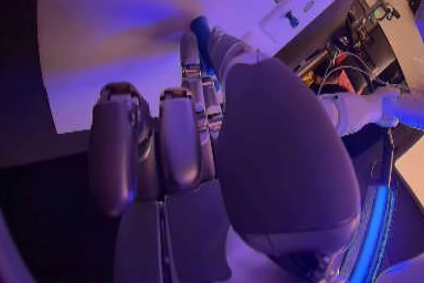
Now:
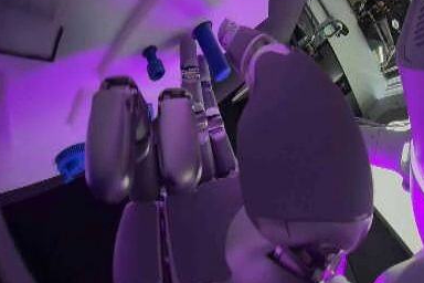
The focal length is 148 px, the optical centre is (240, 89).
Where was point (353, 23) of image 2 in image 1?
[404, 6]
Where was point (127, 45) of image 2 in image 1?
[282, 7]
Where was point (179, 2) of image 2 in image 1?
out of view
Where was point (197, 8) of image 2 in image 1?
out of view
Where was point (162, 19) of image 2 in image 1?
out of view
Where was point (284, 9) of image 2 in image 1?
out of view
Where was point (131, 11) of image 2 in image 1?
out of view
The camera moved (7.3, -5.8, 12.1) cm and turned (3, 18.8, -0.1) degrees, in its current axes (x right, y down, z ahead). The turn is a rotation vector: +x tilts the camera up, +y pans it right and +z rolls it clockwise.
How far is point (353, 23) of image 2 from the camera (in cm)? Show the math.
In image 1: (404, 6)
Lens distortion: too large to triangulate
Depth by eye ≈ 220.6 cm
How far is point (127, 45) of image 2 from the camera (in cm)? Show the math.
In image 1: (282, 7)
Lens distortion: too large to triangulate
Depth by eye ≈ 8.4 cm
